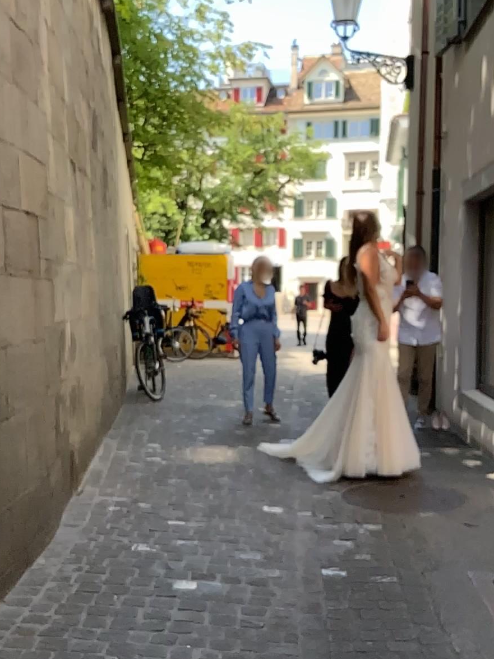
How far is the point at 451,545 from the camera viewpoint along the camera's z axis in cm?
445

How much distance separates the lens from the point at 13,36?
4.14 m

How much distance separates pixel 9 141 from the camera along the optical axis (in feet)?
13.0

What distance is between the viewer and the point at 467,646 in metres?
3.23

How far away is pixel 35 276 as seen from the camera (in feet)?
14.1

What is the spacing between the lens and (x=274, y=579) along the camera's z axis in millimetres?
3940

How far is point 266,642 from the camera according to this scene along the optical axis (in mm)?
3249

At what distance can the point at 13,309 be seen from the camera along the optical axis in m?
3.90
